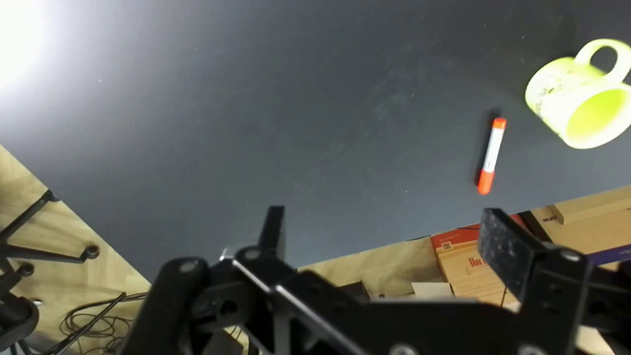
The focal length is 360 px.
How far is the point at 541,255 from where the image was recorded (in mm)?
122

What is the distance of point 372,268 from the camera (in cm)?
200.8

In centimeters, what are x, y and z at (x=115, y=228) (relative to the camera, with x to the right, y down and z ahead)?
(-36.5, 8.8, 65.4)

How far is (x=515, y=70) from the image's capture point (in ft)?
1.630

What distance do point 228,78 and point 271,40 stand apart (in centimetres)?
7.9

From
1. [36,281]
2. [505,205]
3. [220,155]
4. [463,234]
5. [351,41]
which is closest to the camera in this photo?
[351,41]

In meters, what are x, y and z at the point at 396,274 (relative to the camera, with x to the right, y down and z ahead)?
(0.446, 0.543, 2.054)

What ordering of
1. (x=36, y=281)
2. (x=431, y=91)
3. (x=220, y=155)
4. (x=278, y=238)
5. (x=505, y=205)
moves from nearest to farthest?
(x=278, y=238) → (x=431, y=91) → (x=220, y=155) → (x=505, y=205) → (x=36, y=281)

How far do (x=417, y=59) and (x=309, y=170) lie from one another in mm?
234

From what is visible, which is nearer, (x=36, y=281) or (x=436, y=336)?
(x=436, y=336)

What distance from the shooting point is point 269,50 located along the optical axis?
46.6 centimetres

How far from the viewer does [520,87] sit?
0.513m

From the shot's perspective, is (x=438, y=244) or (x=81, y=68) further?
(x=438, y=244)

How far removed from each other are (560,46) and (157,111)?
0.556 meters

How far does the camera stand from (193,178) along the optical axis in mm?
591

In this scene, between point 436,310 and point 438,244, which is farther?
point 438,244

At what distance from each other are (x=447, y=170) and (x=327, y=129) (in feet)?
0.716

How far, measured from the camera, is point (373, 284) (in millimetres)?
2103

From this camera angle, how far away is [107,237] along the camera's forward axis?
0.670m

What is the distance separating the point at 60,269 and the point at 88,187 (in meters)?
1.640

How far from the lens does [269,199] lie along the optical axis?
0.627m

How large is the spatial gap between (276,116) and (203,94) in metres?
0.104

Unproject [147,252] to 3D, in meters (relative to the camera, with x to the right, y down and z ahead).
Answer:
(-0.328, 0.141, 0.699)
